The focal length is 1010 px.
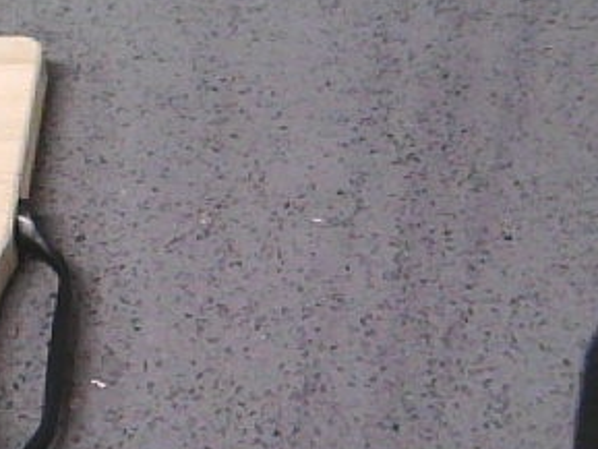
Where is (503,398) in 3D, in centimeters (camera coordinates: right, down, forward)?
(6.2, 5.2, 31.9)

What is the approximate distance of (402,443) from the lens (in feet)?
1.012

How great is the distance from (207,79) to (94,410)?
0.487 feet

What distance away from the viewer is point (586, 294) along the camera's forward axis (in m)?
0.344

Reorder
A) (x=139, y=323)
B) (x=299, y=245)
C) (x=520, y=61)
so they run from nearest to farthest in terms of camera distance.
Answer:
(x=139, y=323)
(x=299, y=245)
(x=520, y=61)

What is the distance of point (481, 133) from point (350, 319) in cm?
10.0

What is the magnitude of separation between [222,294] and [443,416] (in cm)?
8.0

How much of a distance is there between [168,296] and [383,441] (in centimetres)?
8.3

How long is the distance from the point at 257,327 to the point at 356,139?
92 mm

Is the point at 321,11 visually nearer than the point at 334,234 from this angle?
No

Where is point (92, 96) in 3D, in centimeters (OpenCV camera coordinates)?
(-8.2, -5.1, 39.5)

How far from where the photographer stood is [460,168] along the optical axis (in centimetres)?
37.7

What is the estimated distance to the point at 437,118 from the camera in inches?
15.49

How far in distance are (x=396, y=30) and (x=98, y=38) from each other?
0.126m

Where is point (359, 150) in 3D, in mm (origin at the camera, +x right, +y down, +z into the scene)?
(23, -28, 381)

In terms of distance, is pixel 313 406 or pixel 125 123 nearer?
pixel 313 406

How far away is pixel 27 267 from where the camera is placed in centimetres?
34.2

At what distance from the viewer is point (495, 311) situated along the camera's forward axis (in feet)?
1.111

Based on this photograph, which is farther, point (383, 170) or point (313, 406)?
point (383, 170)

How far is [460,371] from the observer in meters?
0.324

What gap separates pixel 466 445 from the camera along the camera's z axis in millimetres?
309

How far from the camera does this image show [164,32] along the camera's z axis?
420mm

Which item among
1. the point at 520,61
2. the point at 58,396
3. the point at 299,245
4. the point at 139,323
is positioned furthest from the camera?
the point at 520,61
